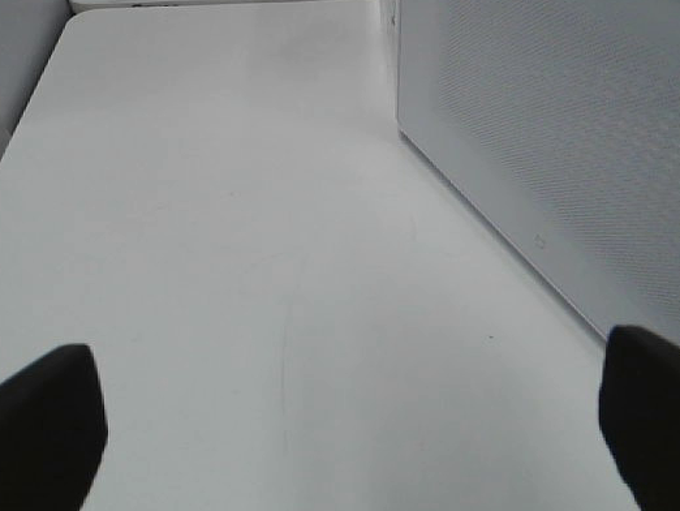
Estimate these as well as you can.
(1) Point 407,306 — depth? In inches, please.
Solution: 17.3 in.
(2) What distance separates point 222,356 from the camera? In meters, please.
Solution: 0.421 m.
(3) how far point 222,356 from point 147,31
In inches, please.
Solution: 16.0 in.
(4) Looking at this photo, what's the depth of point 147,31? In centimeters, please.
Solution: 67.1 cm.
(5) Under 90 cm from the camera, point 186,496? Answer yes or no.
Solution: Yes.
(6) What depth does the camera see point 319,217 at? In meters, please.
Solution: 0.495 m.
